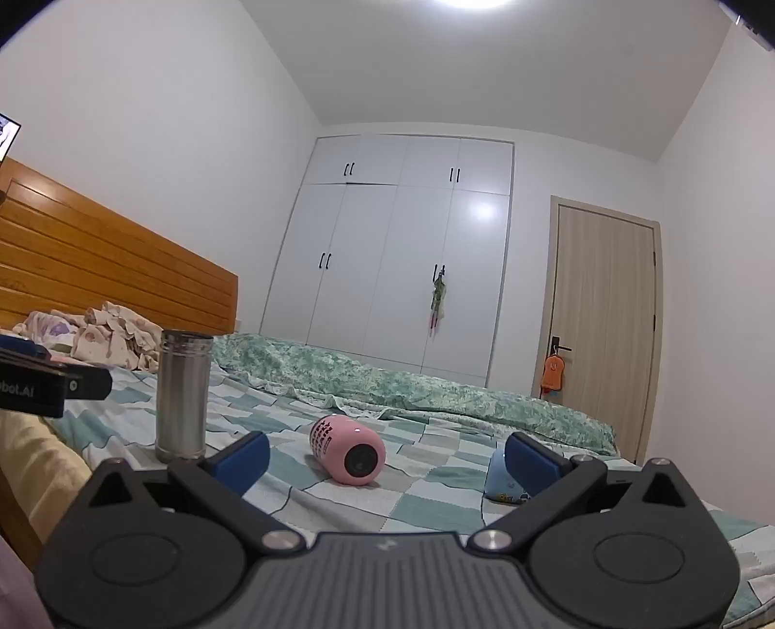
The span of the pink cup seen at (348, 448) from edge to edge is 3.0 inches.
